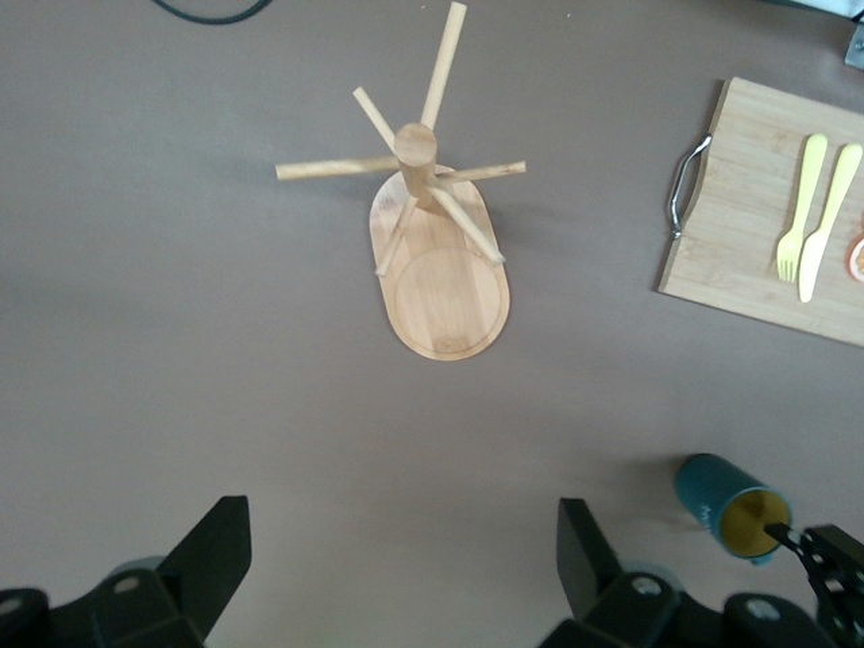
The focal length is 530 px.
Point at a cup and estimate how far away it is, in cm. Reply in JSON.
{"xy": [731, 502], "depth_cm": 58.9}
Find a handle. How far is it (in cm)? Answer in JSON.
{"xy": [704, 145], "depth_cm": 56.8}
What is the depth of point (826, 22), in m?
0.56
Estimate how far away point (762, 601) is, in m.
0.10
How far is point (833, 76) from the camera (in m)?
0.57
